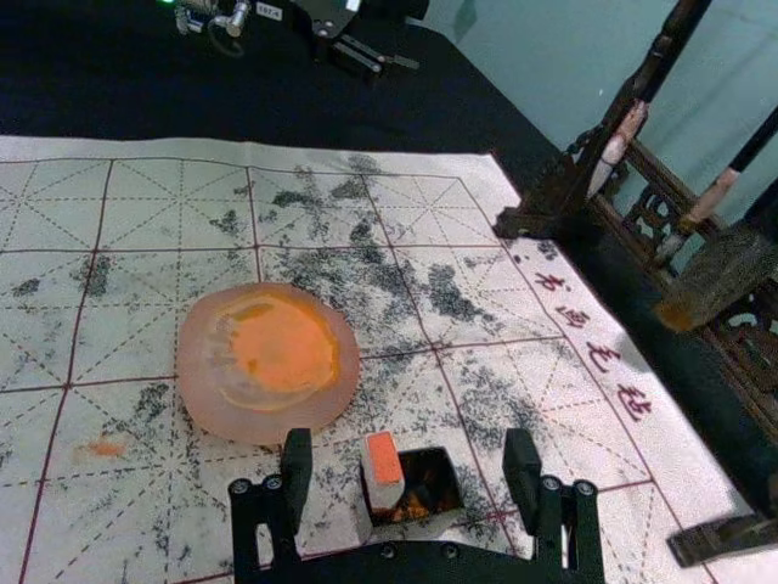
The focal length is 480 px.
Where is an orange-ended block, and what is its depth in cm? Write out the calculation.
Position in the image: (384, 456)
Endpoints: (379, 434), (390, 484)
Size in the image = √((390 - 379)² + (484 - 434)²) = 51 px
Actual size ≈ 1.7 cm
Depth = focal length · actual size / size in the image = 480 · 1.7 / 51 = 16.0 cm
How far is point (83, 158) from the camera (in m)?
0.357
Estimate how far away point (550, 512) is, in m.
0.129
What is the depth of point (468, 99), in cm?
60.2
